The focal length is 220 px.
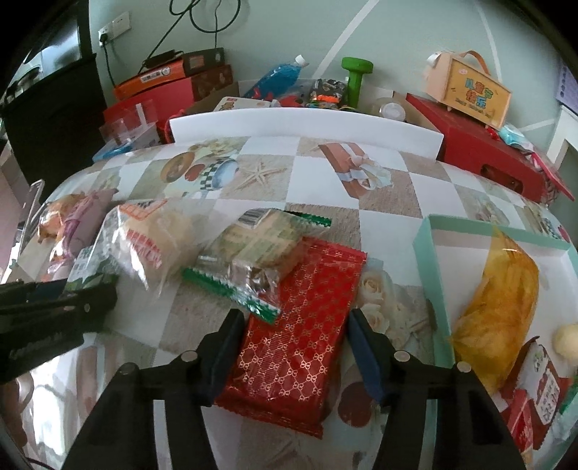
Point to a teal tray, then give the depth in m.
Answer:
(429, 253), 0.121 m

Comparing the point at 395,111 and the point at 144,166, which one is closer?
the point at 144,166

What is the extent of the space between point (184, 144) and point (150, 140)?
22.3cm

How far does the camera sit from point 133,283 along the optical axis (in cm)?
13.6

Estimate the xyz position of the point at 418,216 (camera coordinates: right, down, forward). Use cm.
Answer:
(11.0, -3.4, 17.1)

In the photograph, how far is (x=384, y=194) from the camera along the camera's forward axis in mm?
185

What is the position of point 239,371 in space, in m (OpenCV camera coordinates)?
(-0.025, 0.056, 0.094)

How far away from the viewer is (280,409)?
84mm

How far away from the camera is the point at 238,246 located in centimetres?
12.4

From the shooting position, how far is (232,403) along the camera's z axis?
0.089 metres

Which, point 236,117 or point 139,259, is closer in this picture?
point 139,259

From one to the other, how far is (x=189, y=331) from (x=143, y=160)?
24.6cm

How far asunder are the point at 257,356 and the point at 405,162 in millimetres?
243

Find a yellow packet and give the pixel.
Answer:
(502, 297)

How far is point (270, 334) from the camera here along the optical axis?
106 millimetres

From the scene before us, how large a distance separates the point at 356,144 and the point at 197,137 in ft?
0.740

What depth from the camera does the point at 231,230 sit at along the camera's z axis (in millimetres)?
135

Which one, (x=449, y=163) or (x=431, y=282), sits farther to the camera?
(x=449, y=163)

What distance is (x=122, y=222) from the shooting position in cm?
10.5
